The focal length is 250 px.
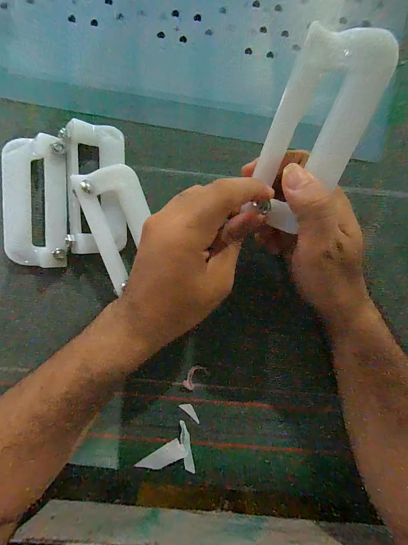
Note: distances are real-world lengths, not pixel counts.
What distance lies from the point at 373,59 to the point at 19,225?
0.308 m

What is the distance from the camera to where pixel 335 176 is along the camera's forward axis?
16.8cm

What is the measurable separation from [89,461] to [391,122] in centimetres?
47.2

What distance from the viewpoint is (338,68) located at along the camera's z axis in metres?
0.154

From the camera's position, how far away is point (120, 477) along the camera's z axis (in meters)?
0.266

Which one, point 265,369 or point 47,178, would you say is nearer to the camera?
point 47,178

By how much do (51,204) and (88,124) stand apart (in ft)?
0.271

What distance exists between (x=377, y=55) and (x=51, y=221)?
27.9 cm

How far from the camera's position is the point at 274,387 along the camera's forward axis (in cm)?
27.4

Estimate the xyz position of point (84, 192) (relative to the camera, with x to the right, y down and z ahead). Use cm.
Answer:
(-10.9, -7.3, 22.2)

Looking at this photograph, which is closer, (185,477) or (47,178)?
(47,178)

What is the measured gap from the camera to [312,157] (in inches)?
6.67

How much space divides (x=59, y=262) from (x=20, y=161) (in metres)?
0.102

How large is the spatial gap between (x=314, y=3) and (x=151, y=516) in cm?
55.6

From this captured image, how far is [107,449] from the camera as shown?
263mm

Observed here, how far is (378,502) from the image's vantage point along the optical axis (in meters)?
0.250

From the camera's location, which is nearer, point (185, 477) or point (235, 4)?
point (235, 4)

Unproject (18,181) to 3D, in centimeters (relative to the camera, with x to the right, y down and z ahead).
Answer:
(-17.9, -8.8, 23.5)

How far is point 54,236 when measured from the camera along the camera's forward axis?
238 millimetres

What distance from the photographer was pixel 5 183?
0.233 metres

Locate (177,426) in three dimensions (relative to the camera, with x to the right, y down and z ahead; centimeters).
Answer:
(-2.8, 16.2, 26.7)
